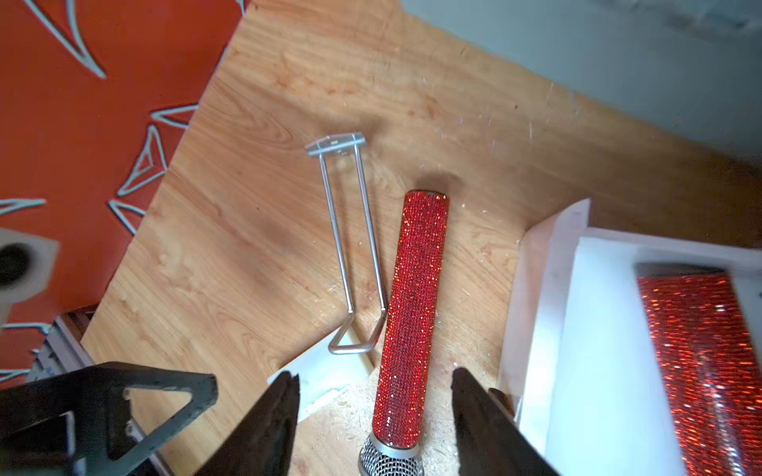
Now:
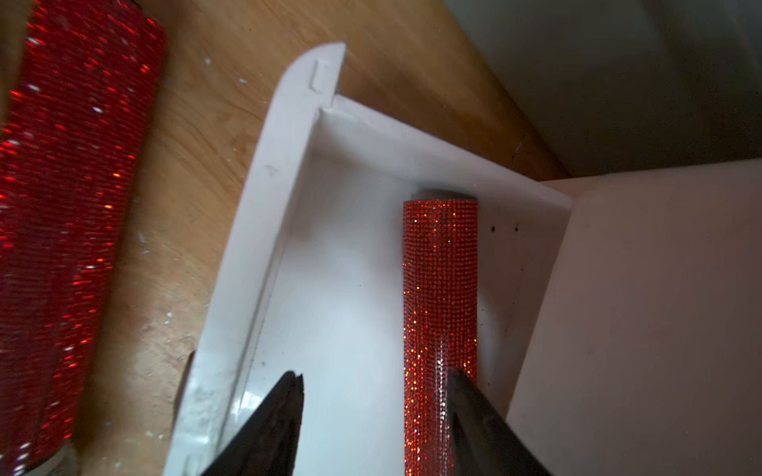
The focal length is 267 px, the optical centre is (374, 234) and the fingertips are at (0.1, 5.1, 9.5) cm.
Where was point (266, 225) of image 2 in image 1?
[555, 308]
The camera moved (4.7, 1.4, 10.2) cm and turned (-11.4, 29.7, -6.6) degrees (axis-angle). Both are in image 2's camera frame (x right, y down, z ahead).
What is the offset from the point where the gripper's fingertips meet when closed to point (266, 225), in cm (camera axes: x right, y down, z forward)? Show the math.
Same point in image 1: (555, 308)
Lens distortion: small
Corrected for the turn = (555, 308) rotated by (11.4, -29.7, 6.6) degrees = (387, 254)
Disparity in x = 387 - 266 = 121 px
Pixels from centre = 387 - 374 = 13 px
Depth = (focal length · move right - pixels from centre · move ahead) / disparity = (267 · 4.7 - 13 · 10.2) / 121 = (1254.9 - 132.6) / 121 = 1122.3 / 121 = 9.3 cm
Right of the camera = (x - centre x) · depth / focal length = (266 - 374) · 9.3 / 267 = -3.8 cm
Down from the camera = (y - centre y) · depth / focal length = (225 - 234) · 9.3 / 267 = -0.3 cm
From the fingertips = (right, down, depth) - fingertips = (-3.8, -0.3, 9.3) - (0.1, 5.1, 9.5) = (-3.9, -5.4, -0.2) cm
Is that point where the fingertips would close? no
